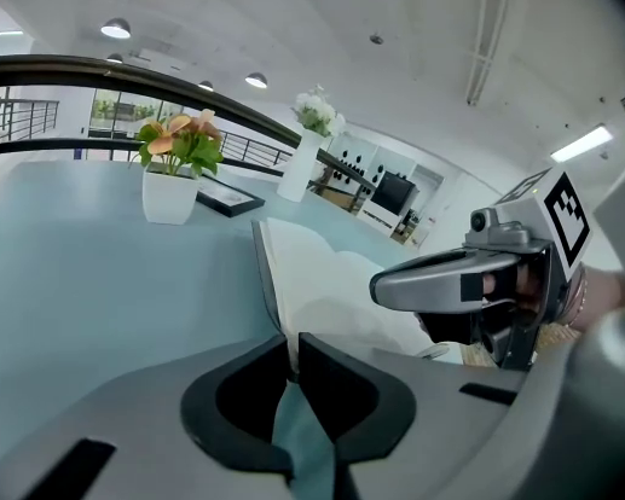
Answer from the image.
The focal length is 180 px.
the point at 354,109 camera range (m) = 3.4
nearest pick (the point at 290,181, the point at 382,100) = point at 290,181
camera-to-point at 278,93 distance (m) = 4.0
the point at 420,97 z distance from camera (m) = 2.7
Euclidean distance the point at 278,93 to the point at 354,109 (m) = 2.3
